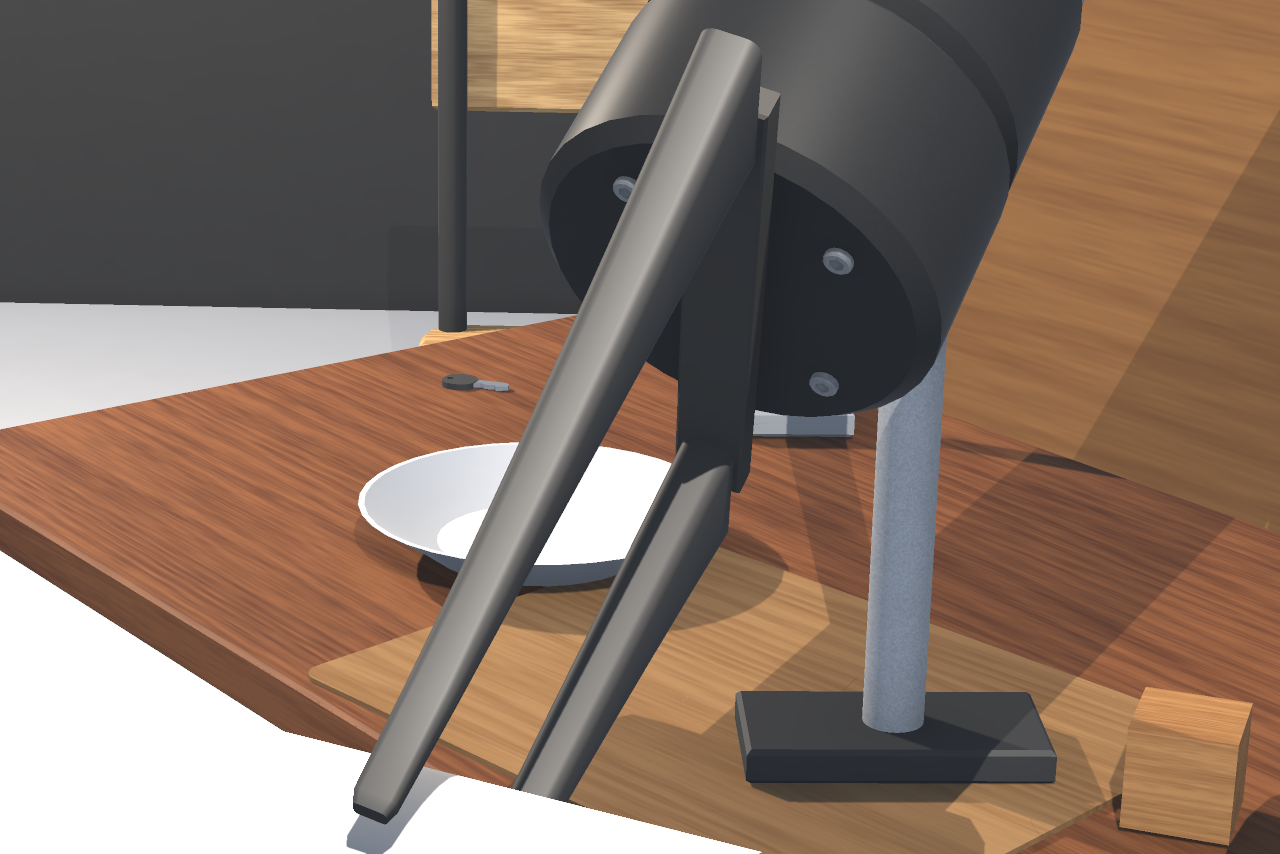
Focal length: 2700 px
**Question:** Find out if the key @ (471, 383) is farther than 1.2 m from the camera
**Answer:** Yep.

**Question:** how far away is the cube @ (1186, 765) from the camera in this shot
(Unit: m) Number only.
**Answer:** 1.05

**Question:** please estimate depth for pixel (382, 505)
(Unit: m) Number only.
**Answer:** 1.34

